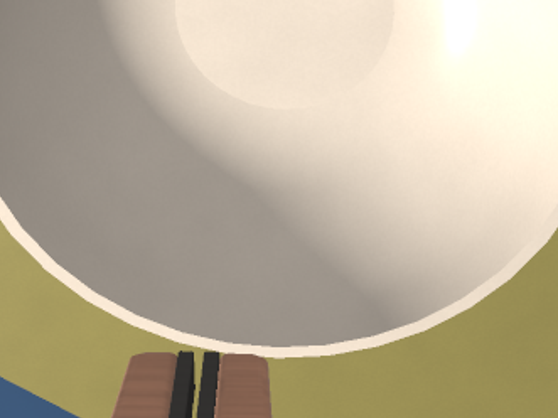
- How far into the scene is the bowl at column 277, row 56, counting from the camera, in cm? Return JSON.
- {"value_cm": 25.2}
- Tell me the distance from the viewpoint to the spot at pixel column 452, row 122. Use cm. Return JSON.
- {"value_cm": 24.9}
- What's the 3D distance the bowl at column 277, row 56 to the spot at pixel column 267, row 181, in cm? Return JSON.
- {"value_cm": 3.0}
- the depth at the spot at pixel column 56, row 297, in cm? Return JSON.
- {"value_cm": 29.8}
